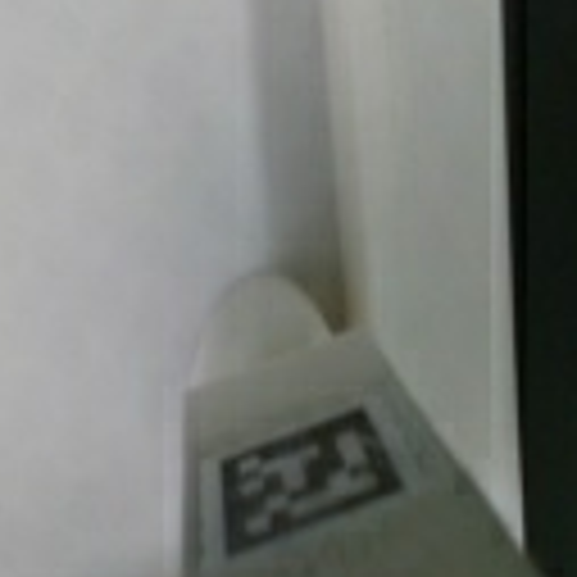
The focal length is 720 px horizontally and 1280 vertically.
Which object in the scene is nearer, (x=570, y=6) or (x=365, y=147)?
(x=365, y=147)

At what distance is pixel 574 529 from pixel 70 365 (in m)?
0.12

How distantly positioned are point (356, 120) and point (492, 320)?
33 mm

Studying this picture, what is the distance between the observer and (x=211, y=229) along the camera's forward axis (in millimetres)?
147

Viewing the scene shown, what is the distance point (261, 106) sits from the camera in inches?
5.73

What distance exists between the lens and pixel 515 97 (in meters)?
0.16

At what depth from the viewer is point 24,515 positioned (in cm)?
14.8

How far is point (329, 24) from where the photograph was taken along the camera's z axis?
14.4 cm

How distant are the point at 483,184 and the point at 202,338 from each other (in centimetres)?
5.9

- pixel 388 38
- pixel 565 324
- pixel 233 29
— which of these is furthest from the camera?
pixel 565 324

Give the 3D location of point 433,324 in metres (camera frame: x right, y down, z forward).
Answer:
(0.026, 0.004, 0.129)

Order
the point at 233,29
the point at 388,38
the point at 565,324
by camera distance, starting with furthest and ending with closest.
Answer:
1. the point at 565,324
2. the point at 233,29
3. the point at 388,38

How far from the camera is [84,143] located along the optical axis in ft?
0.47

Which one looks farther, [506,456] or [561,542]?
[561,542]

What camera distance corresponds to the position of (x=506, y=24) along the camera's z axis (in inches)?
6.08

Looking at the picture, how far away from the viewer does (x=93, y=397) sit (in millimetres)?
147

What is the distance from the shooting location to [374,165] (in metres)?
0.12

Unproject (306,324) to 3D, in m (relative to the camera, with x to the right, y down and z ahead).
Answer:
(0.004, 0.004, 0.143)

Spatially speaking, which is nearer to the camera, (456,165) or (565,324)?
(456,165)

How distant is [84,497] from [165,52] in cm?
5.5

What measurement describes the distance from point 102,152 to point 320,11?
46 millimetres

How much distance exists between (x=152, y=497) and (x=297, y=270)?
41 mm

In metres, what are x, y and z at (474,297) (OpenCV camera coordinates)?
(0.034, 0.001, 0.130)
